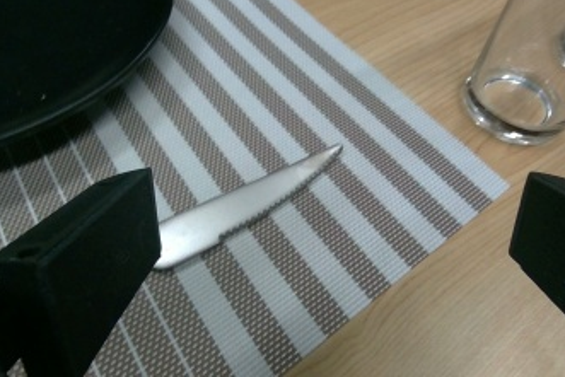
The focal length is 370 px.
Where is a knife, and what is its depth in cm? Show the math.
Position in the image: (193, 231)
Edges: (238, 187), (254, 220)
Apparent span = sqrt((254 - 238)**2 + (220 - 187)**2) = 37 px
Real span ~ 1.6 cm
Distance from the camera = focal length * real span / apparent span = 370 * 1.6 / 37 = 16.0 cm
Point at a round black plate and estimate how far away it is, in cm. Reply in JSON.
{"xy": [50, 31], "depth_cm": 21.6}
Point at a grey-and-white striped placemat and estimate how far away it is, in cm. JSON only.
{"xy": [251, 91], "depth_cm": 20.7}
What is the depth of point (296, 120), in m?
0.197
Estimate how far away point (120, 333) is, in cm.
13.5
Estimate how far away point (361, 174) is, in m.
0.180
